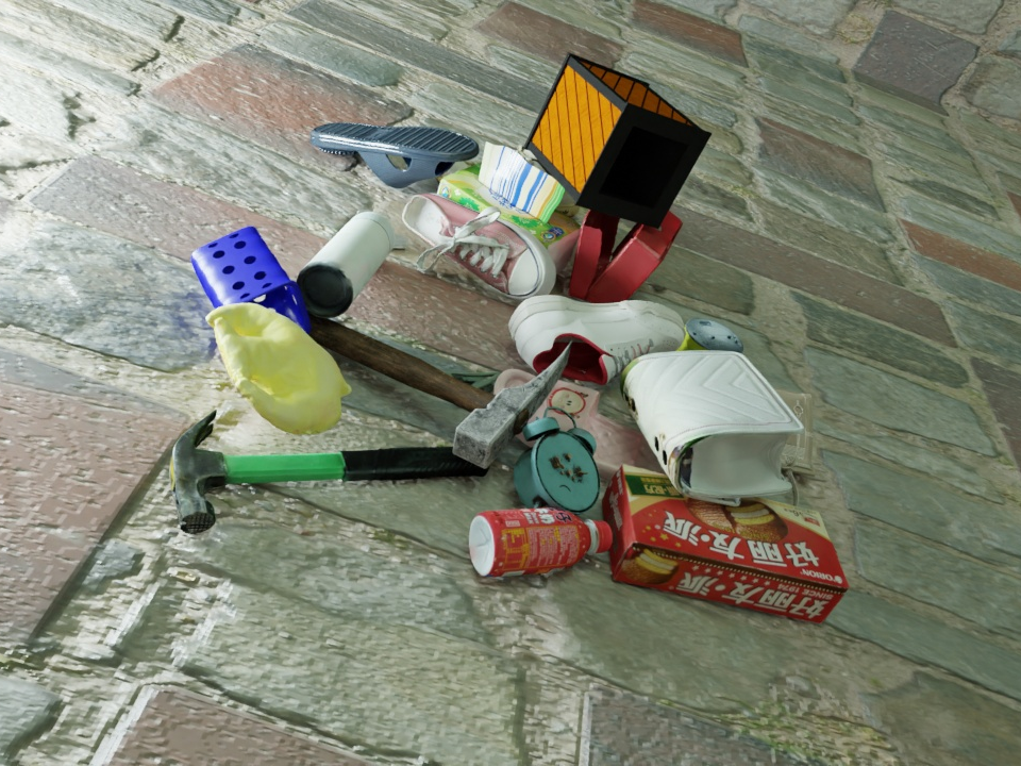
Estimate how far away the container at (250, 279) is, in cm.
105.6
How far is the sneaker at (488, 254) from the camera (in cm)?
128.9
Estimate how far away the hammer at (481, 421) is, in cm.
108.5
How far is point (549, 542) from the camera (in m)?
0.90
